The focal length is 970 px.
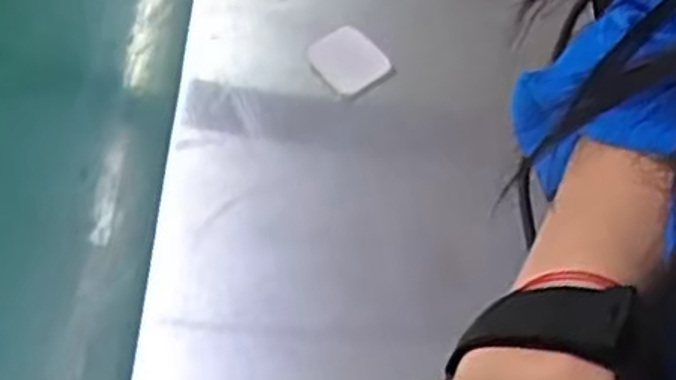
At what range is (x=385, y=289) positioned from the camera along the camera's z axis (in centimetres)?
48.6

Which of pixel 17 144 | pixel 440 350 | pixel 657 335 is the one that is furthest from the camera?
pixel 17 144

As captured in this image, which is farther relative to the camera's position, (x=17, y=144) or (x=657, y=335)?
(x=17, y=144)

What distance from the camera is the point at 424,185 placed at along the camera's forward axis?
0.508m

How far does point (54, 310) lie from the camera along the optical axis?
1.750 feet

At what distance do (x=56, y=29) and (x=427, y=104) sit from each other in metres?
0.283

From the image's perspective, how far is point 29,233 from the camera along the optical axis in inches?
22.29

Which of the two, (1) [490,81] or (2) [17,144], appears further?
(2) [17,144]

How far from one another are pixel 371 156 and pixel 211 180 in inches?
3.45

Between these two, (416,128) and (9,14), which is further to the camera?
(9,14)

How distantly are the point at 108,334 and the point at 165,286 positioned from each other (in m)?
0.047

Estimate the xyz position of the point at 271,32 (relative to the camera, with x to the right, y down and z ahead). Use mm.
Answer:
(-39, -94, 576)

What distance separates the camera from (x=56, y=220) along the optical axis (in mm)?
571

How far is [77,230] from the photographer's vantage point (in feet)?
1.852

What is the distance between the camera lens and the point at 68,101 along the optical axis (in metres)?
0.630

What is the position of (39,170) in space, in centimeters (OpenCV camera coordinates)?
(-17.7, -1.2, 59.1)

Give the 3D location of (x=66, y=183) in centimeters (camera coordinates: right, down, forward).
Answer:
(-15.9, -0.4, 58.3)

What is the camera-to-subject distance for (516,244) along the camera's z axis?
48.1 centimetres

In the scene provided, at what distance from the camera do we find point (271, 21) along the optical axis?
1.909ft

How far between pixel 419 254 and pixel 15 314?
219mm

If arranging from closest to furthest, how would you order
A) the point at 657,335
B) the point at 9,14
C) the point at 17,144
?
the point at 657,335 → the point at 17,144 → the point at 9,14

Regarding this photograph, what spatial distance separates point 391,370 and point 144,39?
0.283m

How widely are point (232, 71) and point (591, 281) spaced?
0.320 m
